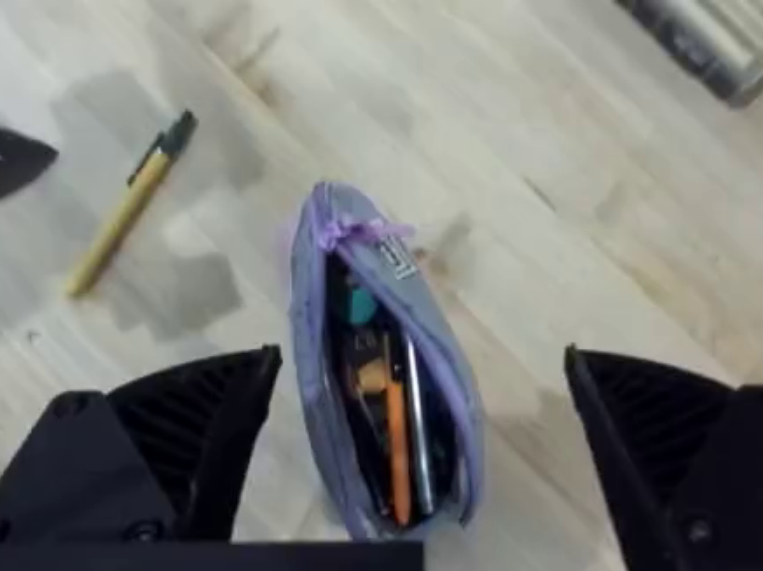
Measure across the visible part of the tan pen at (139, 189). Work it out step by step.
Real span: about 14.9 cm
Edges: (71, 295), (190, 112)
Span in the image = sqrt((190 - 71)^2 + (295 - 112)^2) = 218 px
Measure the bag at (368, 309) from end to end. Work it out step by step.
Real span: about 22.1 cm
Edges: (339, 184), (422, 535)
Span in the image = sqrt((422 - 339)^2 + (535 - 184)^2) = 361 px
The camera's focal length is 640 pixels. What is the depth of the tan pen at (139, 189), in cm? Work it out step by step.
Distance from the camera = focal length * real span / span in the image = 640 * 14.9 / 218 = 43.7 cm
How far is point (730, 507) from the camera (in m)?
0.112
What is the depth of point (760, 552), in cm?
10.3
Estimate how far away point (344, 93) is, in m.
0.449
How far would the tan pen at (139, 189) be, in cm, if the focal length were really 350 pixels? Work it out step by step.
Distance from the camera = focal length * real span / span in the image = 350 * 14.9 / 218 = 23.9 cm
